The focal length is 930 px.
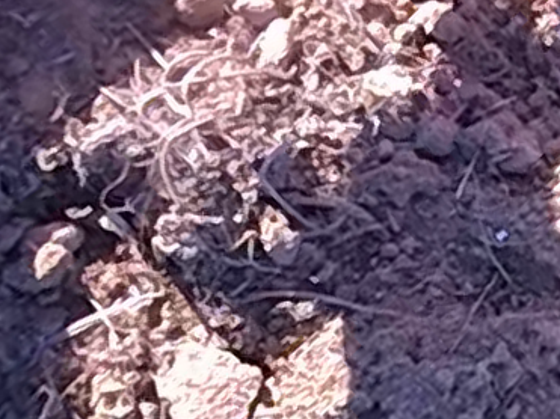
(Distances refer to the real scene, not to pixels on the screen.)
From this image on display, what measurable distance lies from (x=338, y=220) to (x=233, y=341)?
7.6 cm

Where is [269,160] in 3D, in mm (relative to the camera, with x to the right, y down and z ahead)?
(-4, -24, 447)

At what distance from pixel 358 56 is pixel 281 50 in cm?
4.2

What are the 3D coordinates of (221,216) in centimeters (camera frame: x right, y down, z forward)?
(-2.6, 0.3, 43.6)

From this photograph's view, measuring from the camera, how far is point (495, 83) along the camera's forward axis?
49.4cm

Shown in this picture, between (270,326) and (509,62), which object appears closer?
(270,326)

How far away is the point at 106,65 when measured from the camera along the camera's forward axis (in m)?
0.51

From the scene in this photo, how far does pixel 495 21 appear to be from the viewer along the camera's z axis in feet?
1.66

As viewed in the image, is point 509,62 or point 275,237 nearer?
point 275,237

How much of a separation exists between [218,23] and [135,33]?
4.5 centimetres

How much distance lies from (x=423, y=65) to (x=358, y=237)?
107 millimetres

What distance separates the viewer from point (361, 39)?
0.51m

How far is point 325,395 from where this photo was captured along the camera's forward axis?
425 millimetres

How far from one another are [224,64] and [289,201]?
9.3cm

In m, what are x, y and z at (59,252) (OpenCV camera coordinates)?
(-0.102, 0.020, 0.460)

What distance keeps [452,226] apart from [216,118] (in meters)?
0.13

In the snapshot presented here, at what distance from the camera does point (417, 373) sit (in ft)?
1.35

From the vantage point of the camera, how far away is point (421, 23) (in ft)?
1.64

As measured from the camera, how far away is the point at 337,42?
0.51 metres

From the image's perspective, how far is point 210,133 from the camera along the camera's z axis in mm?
458
